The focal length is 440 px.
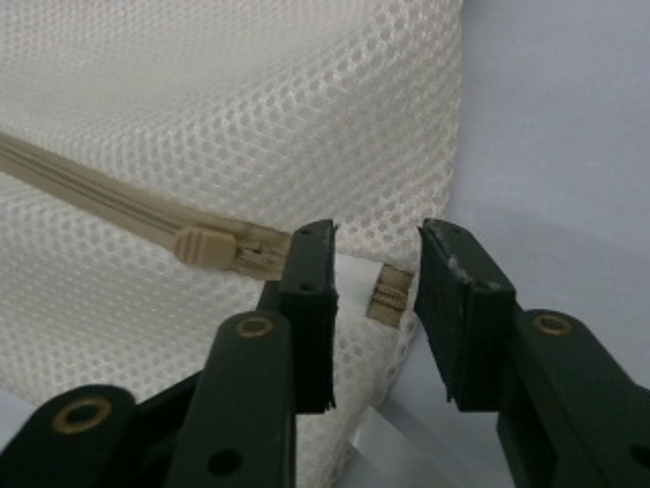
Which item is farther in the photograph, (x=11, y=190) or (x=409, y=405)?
(x=11, y=190)

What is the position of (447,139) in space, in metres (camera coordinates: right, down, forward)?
(0.033, -0.028, 0.115)

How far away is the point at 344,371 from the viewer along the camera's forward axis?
3.96 inches

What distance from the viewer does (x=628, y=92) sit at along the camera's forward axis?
0.121 m

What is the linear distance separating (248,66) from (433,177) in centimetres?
6.4

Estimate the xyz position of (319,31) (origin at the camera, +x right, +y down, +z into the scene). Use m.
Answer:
(-0.001, -0.059, 0.122)

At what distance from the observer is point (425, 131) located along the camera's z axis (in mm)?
108

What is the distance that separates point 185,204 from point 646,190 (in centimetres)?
12.5

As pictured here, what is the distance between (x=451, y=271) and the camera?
0.250 ft

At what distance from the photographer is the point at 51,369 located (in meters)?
0.138

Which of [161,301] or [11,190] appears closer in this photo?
[161,301]

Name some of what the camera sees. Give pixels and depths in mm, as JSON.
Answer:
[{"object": "zipper slider", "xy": [204, 247], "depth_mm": 112}]

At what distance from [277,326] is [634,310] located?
0.094 m

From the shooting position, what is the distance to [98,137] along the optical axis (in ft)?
0.482

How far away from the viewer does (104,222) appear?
5.14 inches

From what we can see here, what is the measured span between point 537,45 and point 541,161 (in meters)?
0.039

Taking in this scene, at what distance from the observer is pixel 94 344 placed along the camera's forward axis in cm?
13.4

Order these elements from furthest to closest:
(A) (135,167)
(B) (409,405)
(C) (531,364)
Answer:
(A) (135,167) → (B) (409,405) → (C) (531,364)
